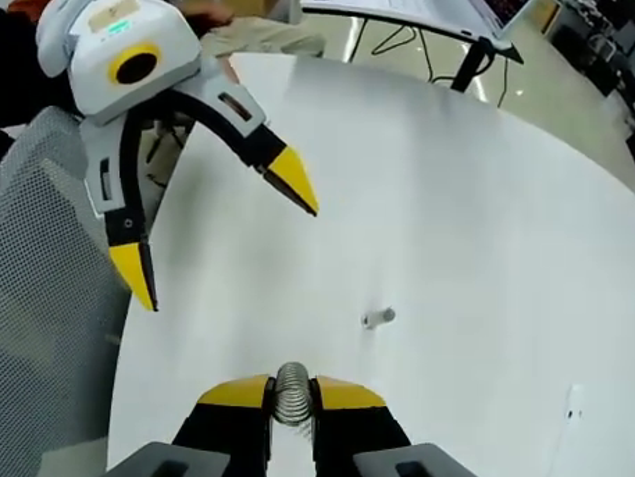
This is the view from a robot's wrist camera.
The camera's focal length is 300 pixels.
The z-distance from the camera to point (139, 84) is 0.118 metres.
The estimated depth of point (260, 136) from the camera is 0.176 metres.
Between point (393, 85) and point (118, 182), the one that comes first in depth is point (118, 182).
